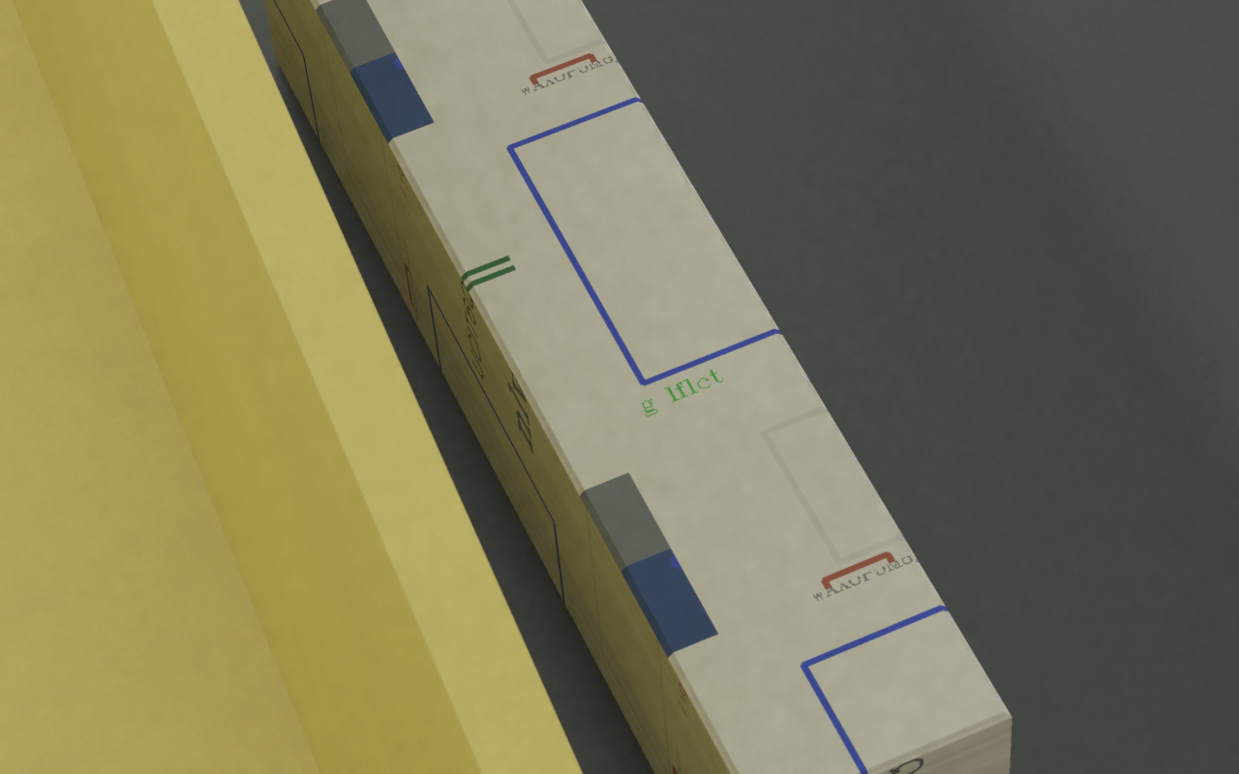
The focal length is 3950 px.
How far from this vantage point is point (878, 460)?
22.27 inches

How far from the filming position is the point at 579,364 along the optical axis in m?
0.52

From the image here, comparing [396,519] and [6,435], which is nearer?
[396,519]

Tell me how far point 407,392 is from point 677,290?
0.17m

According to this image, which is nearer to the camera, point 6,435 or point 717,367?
point 717,367

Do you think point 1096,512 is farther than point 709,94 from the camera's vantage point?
No

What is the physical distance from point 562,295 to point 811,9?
10.5 centimetres

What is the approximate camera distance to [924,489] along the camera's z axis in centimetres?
56.2

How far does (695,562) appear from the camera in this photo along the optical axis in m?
0.50

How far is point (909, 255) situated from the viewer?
0.59 m

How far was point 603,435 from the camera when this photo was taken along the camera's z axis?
1.696 feet

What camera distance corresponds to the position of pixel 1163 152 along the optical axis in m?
0.60

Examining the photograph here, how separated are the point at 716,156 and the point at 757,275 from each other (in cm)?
2.4

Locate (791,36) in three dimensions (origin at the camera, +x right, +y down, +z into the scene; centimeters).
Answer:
(2.7, -5.4, 61.3)

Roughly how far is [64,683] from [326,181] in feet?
0.32

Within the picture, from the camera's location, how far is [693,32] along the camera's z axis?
61.5 centimetres

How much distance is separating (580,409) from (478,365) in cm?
3.2

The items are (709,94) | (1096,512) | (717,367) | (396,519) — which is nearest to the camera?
(396,519)

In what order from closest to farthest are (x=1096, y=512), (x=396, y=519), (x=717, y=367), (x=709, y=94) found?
(x=396, y=519), (x=717, y=367), (x=1096, y=512), (x=709, y=94)

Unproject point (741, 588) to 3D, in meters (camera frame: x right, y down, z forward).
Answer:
(0.016, 0.026, 0.502)

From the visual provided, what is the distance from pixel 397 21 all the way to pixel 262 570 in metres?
0.09

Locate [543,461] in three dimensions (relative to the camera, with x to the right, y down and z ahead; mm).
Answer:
(-10, 10, 528)

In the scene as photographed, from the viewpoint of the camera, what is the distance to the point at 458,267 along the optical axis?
535 mm
